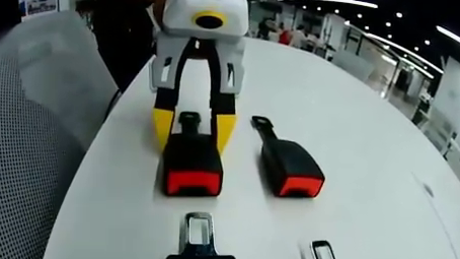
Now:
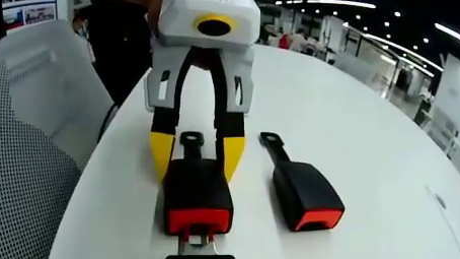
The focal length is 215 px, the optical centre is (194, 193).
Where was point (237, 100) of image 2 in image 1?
[229, 83]
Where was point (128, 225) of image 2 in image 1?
[131, 188]
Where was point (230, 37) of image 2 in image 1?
[223, 29]
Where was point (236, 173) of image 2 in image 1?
[227, 146]
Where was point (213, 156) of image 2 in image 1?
[208, 132]
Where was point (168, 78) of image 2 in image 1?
[170, 64]
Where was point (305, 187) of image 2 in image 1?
[288, 157]
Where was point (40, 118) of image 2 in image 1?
[50, 98]
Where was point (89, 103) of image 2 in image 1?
[95, 87]
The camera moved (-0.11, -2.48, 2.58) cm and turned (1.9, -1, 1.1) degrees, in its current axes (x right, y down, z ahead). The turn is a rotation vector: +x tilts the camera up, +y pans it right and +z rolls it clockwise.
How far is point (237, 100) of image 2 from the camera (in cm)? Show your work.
Match in image 1: (229, 83)
Lens distortion: too large to triangulate
Depth by eye ≈ 18.5 cm
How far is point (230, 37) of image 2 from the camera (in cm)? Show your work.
Match in image 1: (223, 29)
Lens distortion: too large to triangulate
Depth by eye ≈ 12.7 cm
